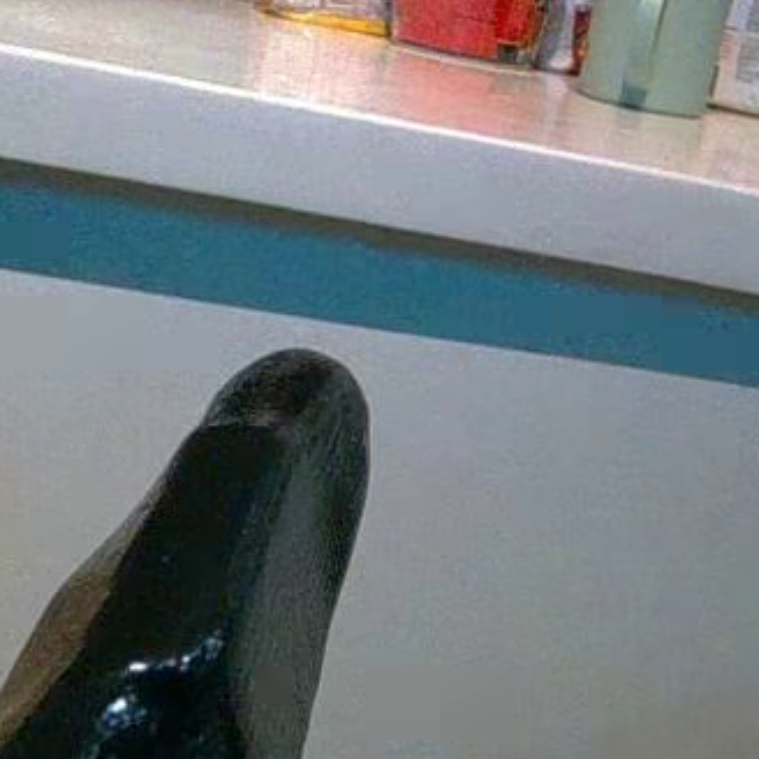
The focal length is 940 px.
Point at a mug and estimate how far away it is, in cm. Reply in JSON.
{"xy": [653, 31], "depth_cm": 52.1}
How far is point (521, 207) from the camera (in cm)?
31.3
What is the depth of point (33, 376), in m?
0.35
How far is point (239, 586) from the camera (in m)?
0.06
